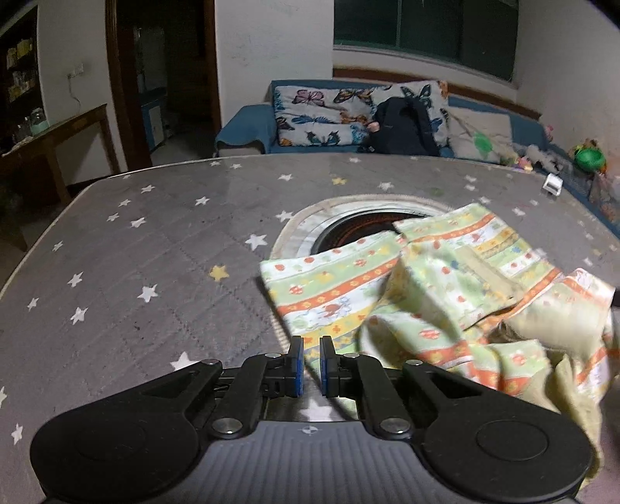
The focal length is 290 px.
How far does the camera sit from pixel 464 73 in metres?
1.864

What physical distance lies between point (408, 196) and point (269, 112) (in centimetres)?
135.8

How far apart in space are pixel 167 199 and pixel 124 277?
17.8 cm

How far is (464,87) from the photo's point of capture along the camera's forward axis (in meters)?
1.760

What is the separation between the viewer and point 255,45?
4.409ft

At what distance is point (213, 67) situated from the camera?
1.316m

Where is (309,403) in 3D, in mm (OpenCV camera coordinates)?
(-3, 89, 185)

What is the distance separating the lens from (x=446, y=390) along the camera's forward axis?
7.7cm

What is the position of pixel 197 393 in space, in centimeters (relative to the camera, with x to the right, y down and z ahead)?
(-3.3, 3.5, 7.3)

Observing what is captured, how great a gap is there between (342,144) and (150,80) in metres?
2.823

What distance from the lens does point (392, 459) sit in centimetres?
4.7

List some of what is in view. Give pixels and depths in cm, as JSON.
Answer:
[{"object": "desk", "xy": [128, 248], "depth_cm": 32.0}]

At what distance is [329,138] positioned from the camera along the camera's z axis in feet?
4.881

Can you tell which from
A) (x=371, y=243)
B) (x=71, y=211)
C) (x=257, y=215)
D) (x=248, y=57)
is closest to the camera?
(x=371, y=243)

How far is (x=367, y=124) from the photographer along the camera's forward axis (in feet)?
4.713

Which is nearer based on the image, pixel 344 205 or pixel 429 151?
pixel 344 205

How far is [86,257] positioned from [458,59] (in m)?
3.188

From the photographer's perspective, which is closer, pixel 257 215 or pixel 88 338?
pixel 88 338
